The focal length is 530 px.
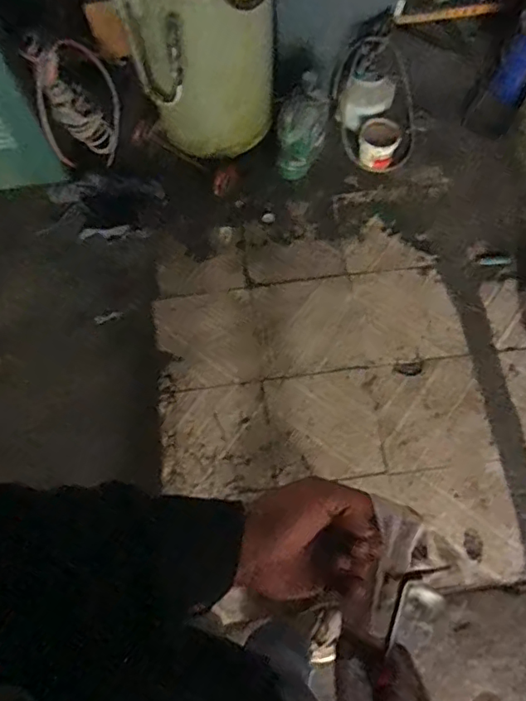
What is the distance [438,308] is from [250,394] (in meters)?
0.64

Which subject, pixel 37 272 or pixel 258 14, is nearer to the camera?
pixel 258 14

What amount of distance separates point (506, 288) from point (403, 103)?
0.73 m

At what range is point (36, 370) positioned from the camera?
167.3 cm

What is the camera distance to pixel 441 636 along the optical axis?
4.302 feet

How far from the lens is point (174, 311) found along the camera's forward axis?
1651 millimetres

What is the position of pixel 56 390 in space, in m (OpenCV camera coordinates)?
(-0.644, 0.125, 1.675)

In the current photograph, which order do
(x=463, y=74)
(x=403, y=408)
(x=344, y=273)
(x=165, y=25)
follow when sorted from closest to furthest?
1. (x=165, y=25)
2. (x=403, y=408)
3. (x=344, y=273)
4. (x=463, y=74)

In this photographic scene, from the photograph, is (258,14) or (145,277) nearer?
(258,14)

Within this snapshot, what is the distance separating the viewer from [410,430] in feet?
4.94

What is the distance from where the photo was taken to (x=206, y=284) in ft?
5.57

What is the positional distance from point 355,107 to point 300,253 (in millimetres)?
516

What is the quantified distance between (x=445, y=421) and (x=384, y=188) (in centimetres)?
80.6

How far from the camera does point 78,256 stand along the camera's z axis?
1.76 m

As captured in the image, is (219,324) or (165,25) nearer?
(165,25)

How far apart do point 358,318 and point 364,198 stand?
436 mm

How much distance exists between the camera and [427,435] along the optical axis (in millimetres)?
1501

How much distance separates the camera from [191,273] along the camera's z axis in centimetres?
171.5

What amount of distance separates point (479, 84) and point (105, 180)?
1.53 m

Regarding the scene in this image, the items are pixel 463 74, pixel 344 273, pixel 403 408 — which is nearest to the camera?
pixel 403 408

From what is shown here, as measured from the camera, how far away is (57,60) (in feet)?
4.86

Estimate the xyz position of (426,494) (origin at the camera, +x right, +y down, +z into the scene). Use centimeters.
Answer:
(43.7, 38.5, 143.8)

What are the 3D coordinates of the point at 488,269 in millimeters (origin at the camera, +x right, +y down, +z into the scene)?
(716, -257, 1686)
